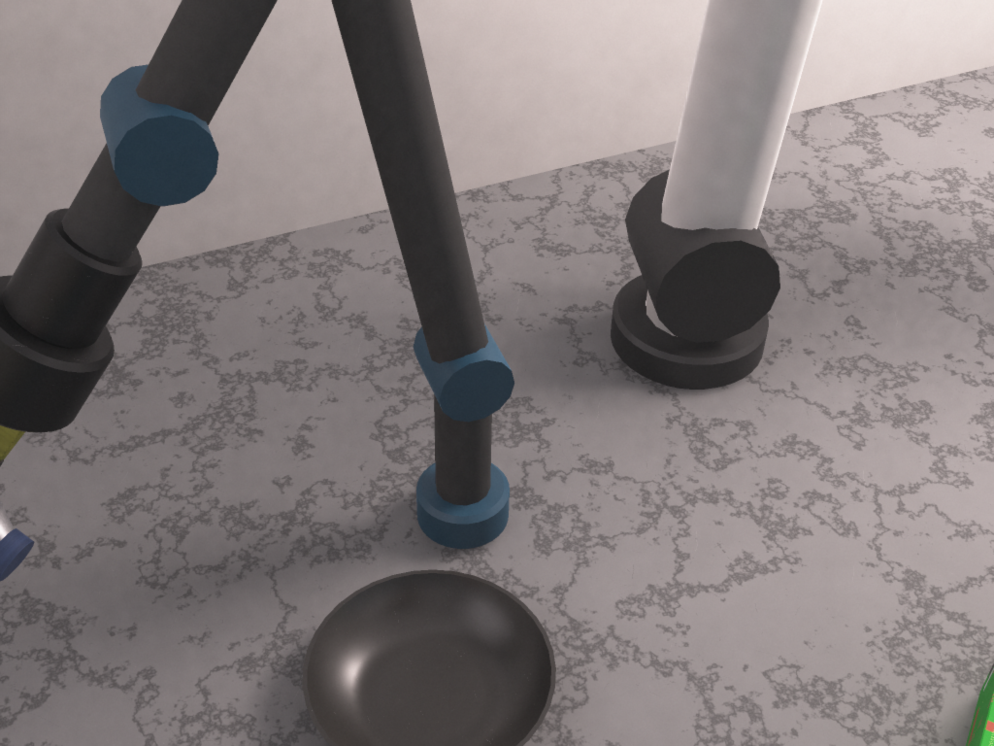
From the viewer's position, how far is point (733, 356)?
3.380 feet

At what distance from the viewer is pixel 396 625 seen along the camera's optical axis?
0.85 metres

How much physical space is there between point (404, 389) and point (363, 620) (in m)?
0.26

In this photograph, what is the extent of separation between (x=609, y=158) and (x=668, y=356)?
365 mm

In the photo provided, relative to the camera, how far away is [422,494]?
0.90 metres

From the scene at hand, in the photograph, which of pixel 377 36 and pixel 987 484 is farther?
pixel 987 484

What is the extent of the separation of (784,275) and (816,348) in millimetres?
107

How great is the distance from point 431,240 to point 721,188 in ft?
1.00

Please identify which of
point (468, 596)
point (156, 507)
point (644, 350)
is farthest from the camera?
point (644, 350)

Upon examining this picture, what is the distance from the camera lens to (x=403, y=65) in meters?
0.65

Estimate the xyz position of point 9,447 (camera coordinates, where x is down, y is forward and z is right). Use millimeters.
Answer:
(46, 765, -301)

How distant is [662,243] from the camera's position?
39.01 inches

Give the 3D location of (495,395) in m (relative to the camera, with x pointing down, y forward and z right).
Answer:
(0.015, 0.823, -0.001)

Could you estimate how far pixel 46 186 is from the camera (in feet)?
3.52

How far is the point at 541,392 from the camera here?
3.416ft

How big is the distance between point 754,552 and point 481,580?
0.692ft

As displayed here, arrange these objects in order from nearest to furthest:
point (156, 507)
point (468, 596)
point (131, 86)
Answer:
point (131, 86)
point (468, 596)
point (156, 507)

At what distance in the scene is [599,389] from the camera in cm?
104.6

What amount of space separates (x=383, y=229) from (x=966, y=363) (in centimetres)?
55.4

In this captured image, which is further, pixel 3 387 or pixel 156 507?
pixel 156 507

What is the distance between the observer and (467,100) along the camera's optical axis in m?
1.20

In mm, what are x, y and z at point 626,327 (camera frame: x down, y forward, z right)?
(-38, 1053, 110)

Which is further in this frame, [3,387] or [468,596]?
[468,596]
